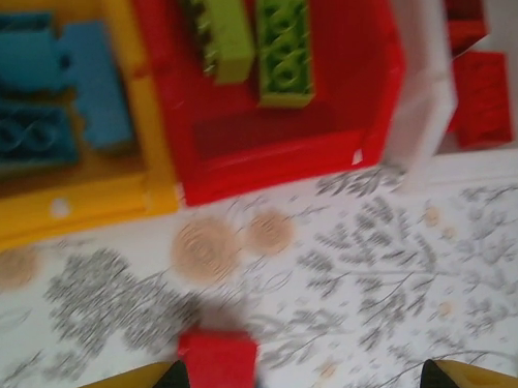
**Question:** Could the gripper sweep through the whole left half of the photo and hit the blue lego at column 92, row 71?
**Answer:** yes

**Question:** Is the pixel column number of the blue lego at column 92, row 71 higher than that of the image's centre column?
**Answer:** no

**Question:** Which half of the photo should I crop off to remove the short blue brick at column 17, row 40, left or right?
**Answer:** left

